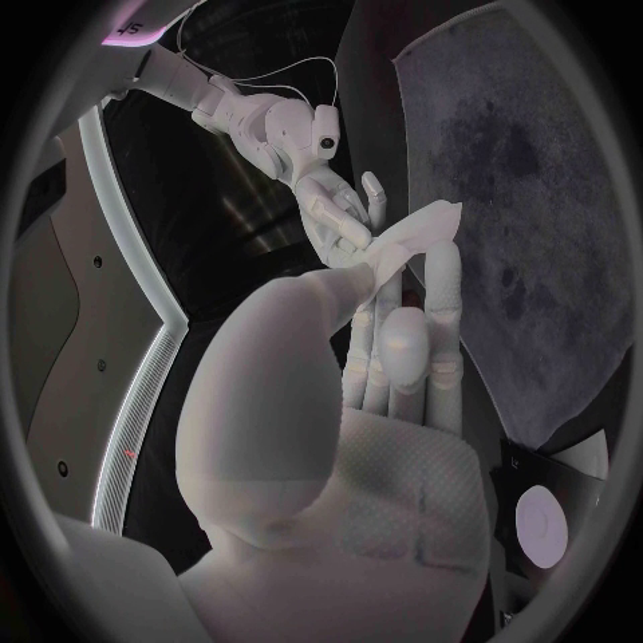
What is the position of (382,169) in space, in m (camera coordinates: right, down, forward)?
(0.127, -0.266, 0.329)

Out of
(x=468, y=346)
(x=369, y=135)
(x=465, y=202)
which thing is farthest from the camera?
(x=369, y=135)

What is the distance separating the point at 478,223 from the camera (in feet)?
0.440

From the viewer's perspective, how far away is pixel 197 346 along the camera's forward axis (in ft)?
3.832

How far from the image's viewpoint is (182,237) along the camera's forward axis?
100.5 centimetres

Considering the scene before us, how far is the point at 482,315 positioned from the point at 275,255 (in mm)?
1183

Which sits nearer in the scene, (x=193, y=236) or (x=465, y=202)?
(x=465, y=202)

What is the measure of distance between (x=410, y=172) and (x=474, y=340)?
221 millimetres

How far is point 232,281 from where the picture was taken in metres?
1.228

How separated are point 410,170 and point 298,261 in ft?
3.391

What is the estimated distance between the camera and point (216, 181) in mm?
841

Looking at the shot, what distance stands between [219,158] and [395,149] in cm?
101.9

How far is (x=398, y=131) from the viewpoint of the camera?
0.219 meters

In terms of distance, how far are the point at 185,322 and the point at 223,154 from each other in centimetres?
116.7

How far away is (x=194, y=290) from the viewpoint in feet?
4.078

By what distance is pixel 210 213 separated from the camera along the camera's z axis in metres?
0.943

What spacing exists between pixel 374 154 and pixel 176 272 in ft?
5.055

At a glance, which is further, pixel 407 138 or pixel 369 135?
pixel 369 135

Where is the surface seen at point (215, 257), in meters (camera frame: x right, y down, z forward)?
(-0.762, -0.364, 1.108)

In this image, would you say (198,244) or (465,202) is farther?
(198,244)

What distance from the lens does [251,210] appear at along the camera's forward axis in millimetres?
979

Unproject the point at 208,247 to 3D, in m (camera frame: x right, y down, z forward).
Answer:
(-0.794, -0.416, 1.060)

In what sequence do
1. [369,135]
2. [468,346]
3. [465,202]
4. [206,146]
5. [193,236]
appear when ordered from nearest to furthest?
1. [465,202]
2. [468,346]
3. [369,135]
4. [206,146]
5. [193,236]
